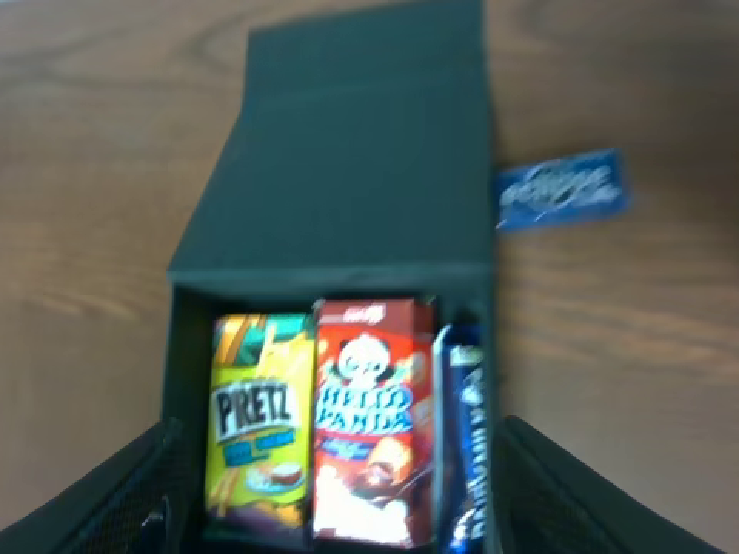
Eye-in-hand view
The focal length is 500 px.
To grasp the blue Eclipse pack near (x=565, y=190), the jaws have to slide right.
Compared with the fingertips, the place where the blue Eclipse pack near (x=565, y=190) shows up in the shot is higher.
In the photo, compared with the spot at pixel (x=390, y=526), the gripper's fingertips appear higher.
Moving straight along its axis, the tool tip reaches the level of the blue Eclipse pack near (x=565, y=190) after 23.4 cm.
